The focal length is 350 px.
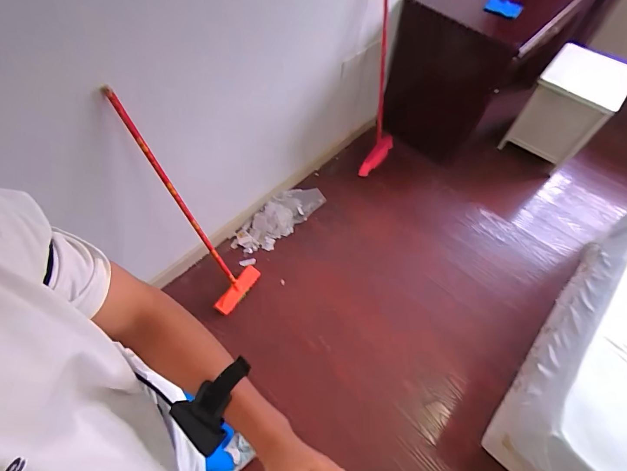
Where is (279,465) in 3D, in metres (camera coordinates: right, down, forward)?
(-0.035, 0.232, 0.355)

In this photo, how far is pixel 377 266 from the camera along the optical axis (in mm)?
1898

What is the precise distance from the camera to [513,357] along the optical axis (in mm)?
1544

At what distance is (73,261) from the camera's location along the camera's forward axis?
31.7cm

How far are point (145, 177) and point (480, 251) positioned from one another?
1.678 m

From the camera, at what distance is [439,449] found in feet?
4.439

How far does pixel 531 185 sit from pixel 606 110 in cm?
54.4

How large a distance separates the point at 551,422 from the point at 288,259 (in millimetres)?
1216

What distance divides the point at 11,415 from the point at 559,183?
2.809m

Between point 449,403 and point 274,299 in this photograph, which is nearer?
point 449,403

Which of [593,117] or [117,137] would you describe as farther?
[593,117]

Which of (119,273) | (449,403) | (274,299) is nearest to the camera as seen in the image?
(119,273)

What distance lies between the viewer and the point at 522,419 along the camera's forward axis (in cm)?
113.6

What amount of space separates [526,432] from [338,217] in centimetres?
128.6

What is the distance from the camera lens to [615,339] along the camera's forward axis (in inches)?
44.59

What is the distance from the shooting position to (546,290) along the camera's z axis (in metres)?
1.758

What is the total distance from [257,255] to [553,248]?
1.659 metres

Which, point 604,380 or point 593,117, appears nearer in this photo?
point 604,380

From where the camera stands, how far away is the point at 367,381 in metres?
1.500

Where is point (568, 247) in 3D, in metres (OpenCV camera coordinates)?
(1.439, 0.065, 1.981)

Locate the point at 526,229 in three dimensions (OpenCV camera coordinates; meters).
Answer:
(1.254, -0.034, 2.059)

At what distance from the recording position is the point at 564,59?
208.5 cm

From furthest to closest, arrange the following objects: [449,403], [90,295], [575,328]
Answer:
[449,403] > [575,328] > [90,295]
